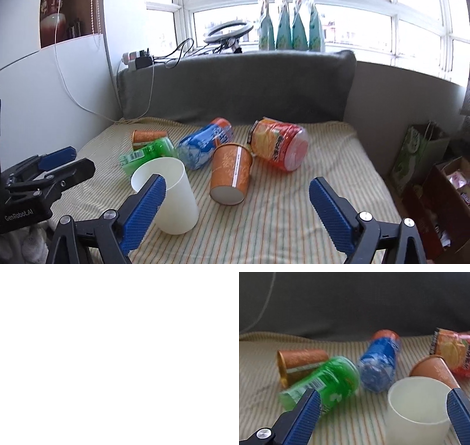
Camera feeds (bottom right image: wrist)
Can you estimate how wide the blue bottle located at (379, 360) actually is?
6.1 centimeters
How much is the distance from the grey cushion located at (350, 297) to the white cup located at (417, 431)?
roughly 39.8 centimeters
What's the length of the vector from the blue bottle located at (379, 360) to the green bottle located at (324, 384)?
About 9.8 centimeters apart.
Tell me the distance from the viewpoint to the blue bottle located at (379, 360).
Looks like 33.2 centimeters.
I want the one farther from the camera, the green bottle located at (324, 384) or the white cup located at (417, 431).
Farther: the green bottle
